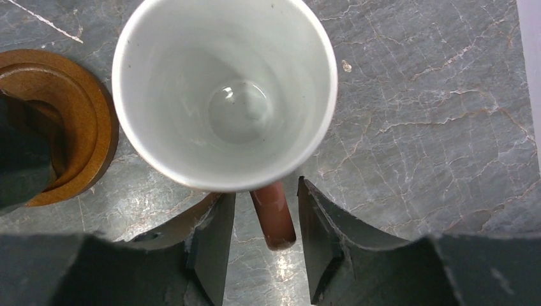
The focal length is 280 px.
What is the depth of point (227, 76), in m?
0.180
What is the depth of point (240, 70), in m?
0.175
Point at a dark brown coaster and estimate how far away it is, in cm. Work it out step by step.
Position in the image: (42, 76)
Edges: (47, 52), (79, 193)
Span in the image = √((79 − 47)² + (193 − 52)²) = 145 px
Real span ≈ 10.0 cm
Depth = focal length × real span ÷ span in the image = 280 × 10.0 ÷ 145 = 19.3 cm
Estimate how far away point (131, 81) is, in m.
0.101
